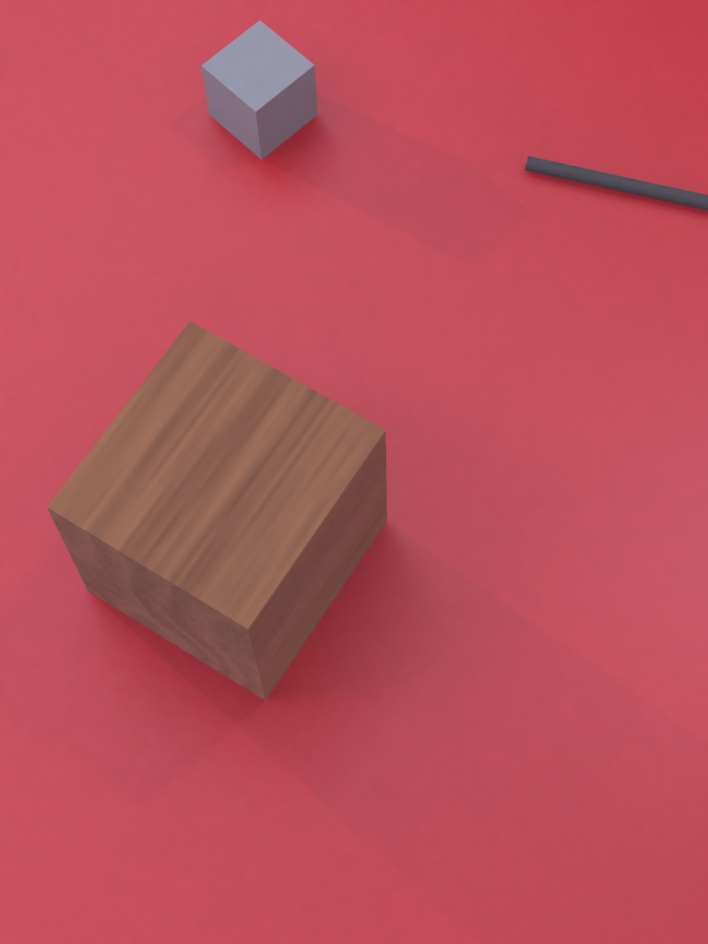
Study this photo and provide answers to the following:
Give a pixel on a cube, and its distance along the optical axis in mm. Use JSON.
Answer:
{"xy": [260, 89], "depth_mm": 481}

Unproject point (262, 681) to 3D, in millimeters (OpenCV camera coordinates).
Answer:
(-23, 53, 415)

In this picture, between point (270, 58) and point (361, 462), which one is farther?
point (270, 58)

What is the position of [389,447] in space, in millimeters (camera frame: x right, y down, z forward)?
(10, -7, 459)

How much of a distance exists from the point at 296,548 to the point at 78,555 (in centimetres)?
6.3

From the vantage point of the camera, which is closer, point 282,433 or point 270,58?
point 282,433

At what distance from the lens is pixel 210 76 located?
486mm

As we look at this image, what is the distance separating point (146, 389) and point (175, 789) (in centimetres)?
10.3

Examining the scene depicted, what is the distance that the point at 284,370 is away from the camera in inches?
18.48

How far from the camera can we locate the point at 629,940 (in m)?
0.402

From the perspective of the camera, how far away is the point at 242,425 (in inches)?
15.71

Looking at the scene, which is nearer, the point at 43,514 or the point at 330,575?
the point at 330,575

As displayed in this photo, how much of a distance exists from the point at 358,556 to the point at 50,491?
8.8 cm

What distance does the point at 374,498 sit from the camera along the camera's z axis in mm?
423

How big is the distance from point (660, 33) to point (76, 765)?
0.286 metres

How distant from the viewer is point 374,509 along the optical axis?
0.429 m

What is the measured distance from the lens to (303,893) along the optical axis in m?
0.408

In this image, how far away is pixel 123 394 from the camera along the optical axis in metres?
0.467
